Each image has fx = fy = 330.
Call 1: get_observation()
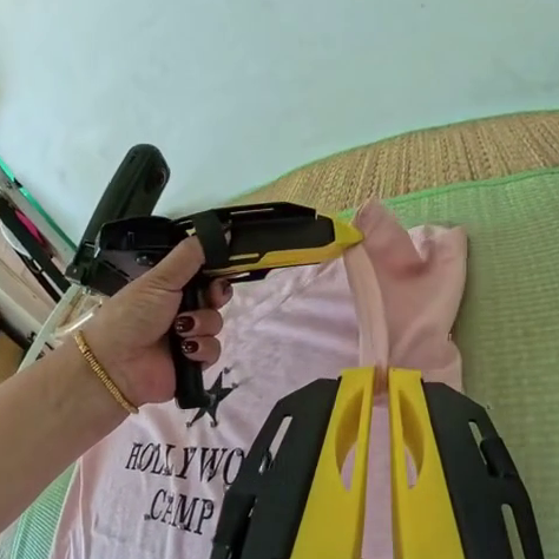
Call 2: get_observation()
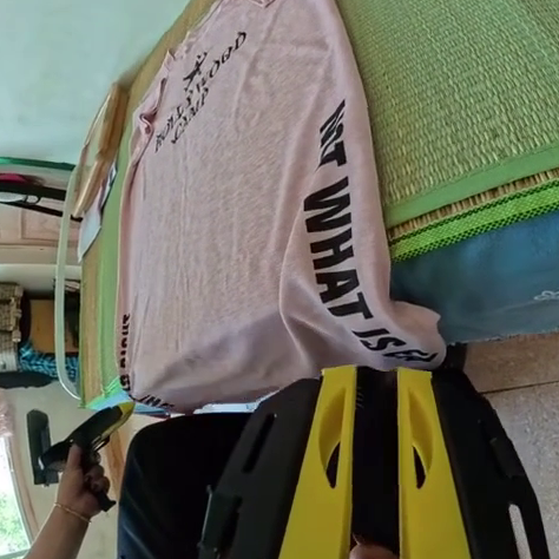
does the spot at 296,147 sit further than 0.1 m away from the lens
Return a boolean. true
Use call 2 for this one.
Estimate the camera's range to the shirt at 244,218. ~0.337 m
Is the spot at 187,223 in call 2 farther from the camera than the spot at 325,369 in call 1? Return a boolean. true
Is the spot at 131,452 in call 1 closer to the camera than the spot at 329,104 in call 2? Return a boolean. false
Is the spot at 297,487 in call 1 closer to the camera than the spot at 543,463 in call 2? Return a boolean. true
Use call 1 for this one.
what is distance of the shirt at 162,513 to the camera ~0.317 m
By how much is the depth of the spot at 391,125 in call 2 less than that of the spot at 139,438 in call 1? 0.223 m
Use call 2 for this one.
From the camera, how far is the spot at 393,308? ~0.198 m
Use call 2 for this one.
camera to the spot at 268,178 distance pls ~0.319 m
